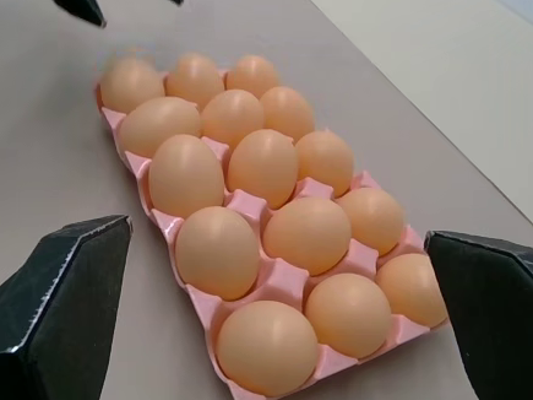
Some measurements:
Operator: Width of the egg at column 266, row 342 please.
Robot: 1.6 in
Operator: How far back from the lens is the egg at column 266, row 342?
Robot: 7.5 in
